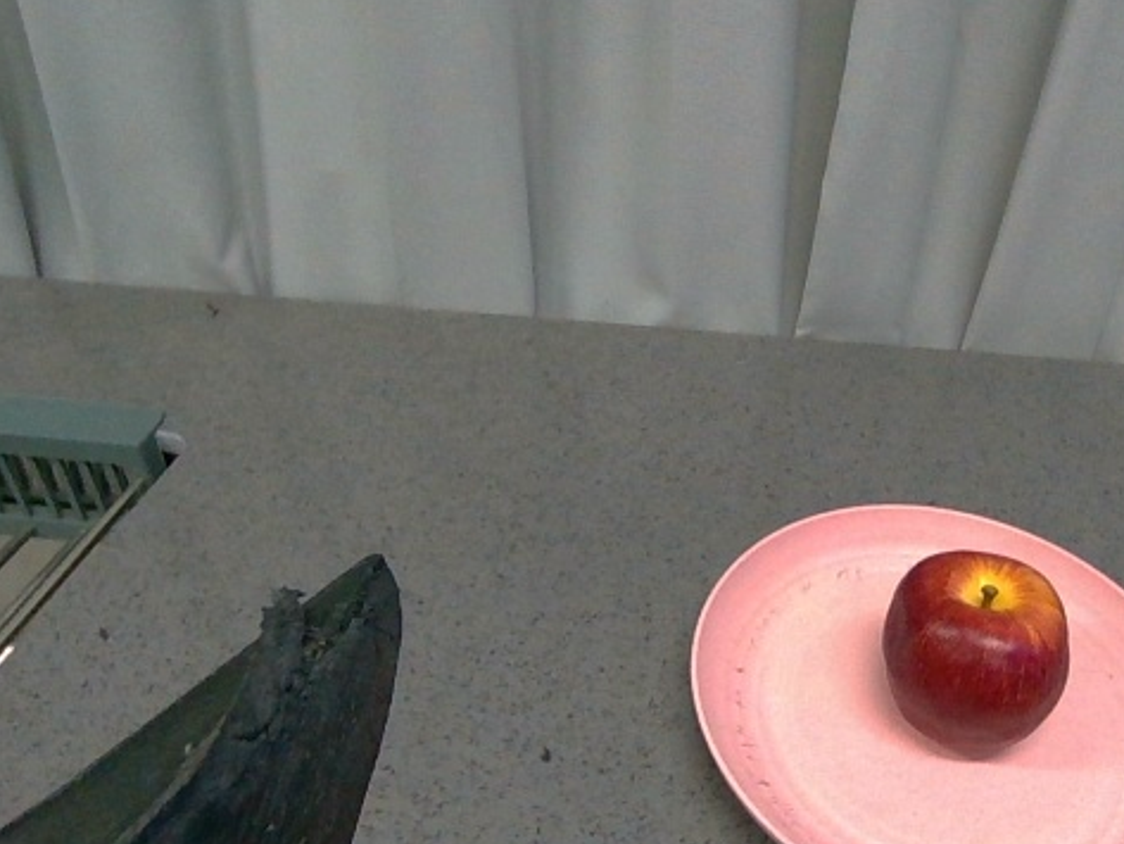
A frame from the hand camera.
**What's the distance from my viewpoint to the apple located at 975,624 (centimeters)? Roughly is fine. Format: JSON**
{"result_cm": 38}

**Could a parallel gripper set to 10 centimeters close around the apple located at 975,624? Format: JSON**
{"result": true}

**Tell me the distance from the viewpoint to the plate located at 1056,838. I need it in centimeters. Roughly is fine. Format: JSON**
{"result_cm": 38}

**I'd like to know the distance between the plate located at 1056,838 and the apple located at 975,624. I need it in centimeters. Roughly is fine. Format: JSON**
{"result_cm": 9}

